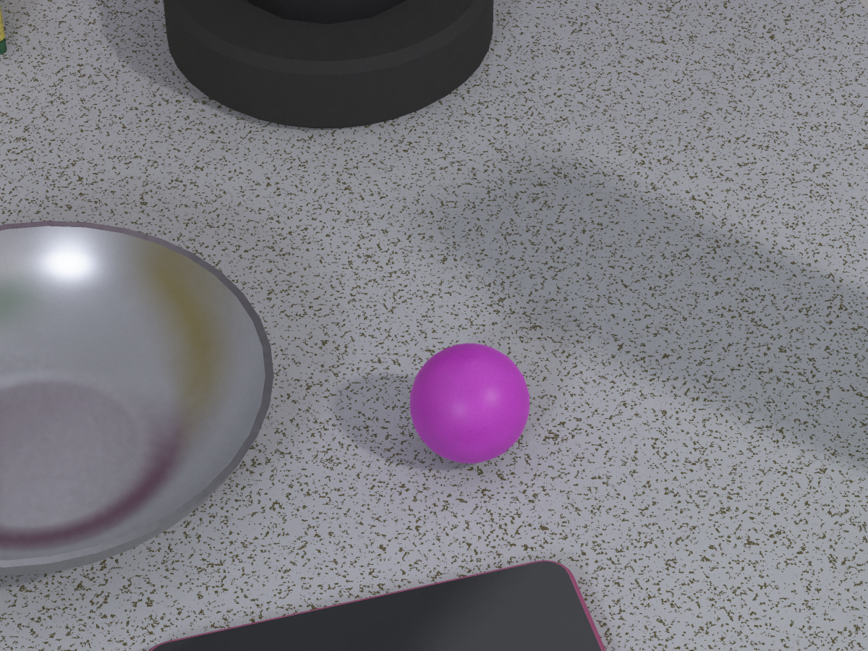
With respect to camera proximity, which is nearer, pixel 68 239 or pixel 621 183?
pixel 68 239

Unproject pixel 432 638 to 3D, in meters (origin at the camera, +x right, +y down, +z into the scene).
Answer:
(0.000, 0.104, 0.800)

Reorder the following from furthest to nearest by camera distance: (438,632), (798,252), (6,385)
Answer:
(798,252) > (6,385) > (438,632)

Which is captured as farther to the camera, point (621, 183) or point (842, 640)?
point (621, 183)

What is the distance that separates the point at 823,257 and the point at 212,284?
0.24 metres

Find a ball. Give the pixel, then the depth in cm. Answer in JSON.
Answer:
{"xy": [469, 403], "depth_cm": 84.0}

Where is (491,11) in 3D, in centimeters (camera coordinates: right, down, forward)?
(2.5, -13.5, 103.7)

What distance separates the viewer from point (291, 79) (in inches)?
38.95

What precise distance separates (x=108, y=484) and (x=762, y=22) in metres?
0.38

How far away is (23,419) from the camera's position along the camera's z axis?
0.88m

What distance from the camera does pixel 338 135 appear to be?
3.302 ft

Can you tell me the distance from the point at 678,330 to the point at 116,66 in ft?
0.93

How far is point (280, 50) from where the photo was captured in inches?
39.03

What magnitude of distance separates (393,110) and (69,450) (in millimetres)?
223

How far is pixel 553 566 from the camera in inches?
32.42

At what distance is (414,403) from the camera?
2.801 feet

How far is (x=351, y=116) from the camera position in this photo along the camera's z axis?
3.288 ft

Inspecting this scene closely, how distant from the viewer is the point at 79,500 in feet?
2.79
